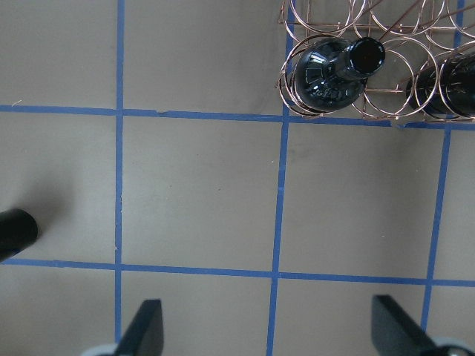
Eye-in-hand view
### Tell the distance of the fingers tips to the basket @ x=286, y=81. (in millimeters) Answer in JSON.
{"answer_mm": 281}

